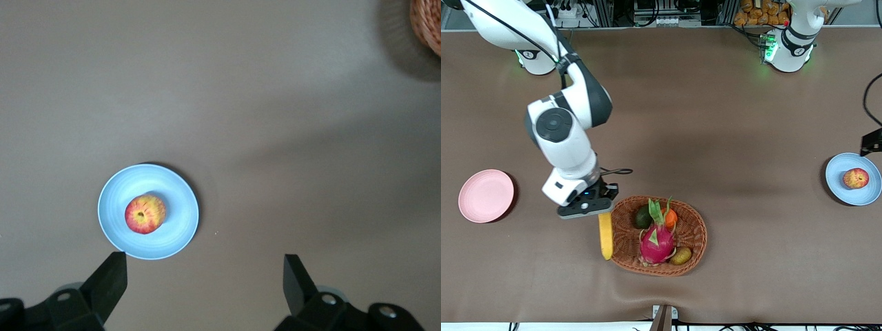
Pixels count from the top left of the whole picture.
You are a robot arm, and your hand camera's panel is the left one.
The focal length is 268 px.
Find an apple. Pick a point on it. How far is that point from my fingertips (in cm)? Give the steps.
Where the fingertips would meet: at (206, 269), depth ~ 16.4 cm
Apple: at (145, 214), depth ~ 48.5 cm
Ahead = object depth - fingertip depth = 48.5 - 16.4 = 32.1 cm
Right of the fingertips ~ -12.9 cm
Down from the fingertips ~ 2.2 cm
Distance = sqrt(ahead**2 + right**2 + down**2) = sqrt(32.1**2 + (-12.9)**2 + 2.2**2) = 34.7 cm
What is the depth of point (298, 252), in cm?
57.0
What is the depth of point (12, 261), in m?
0.57
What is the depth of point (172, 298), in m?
0.59
